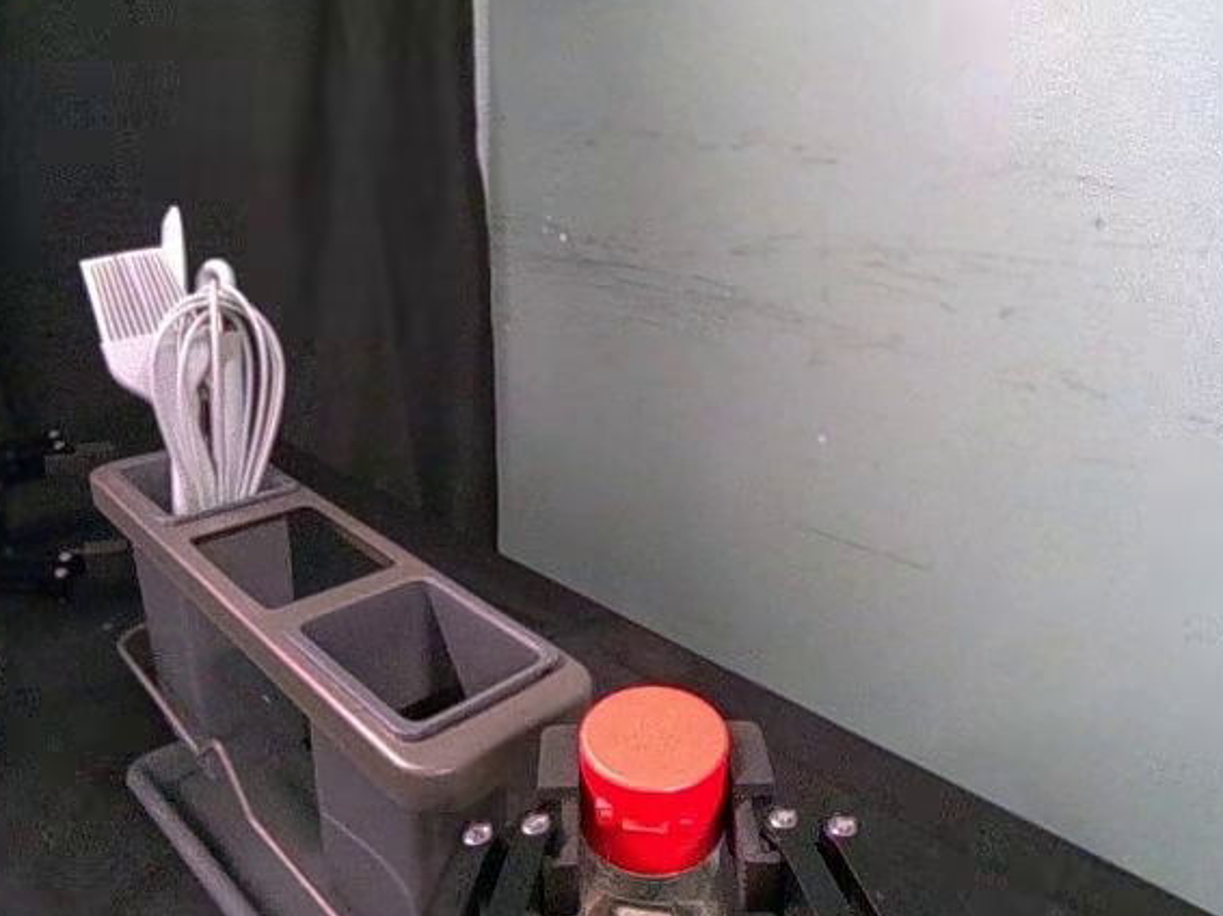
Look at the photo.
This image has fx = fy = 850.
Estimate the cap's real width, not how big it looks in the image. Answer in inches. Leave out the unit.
1.0
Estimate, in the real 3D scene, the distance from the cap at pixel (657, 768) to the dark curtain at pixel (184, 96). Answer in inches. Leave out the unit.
33.4
